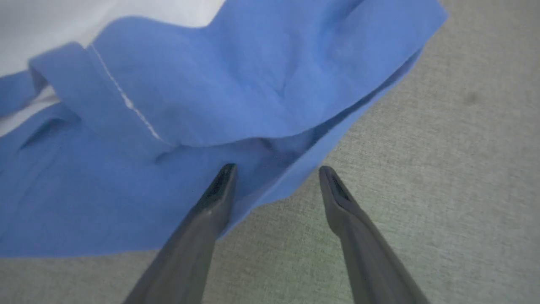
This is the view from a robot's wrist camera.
<question>does the spot at pixel (x=361, y=278) sit closer to the lens than the spot at pixel (x=360, y=83) does
Return JSON.</question>
<answer>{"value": true}</answer>
<question>Checking: how far is the spot at pixel (x=286, y=149) from the spot at pixel (x=360, y=83) (cm)? Return JSON.</question>
<answer>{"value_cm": 4.9}</answer>
<question>Estimate the real-world distance between the spot at pixel (x=462, y=228) and the spot at pixel (x=376, y=52). [cm] Return JSON.</question>
<answer>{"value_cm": 10.5}</answer>
<question>From this vantage point, how far off is the spot at pixel (x=170, y=189) (cm)? Return JSON.</question>
<answer>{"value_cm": 10.4}</answer>
<question>depth of the spot at pixel (x=503, y=168)
[cm] Return JSON.</question>
<answer>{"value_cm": 11.7}</answer>
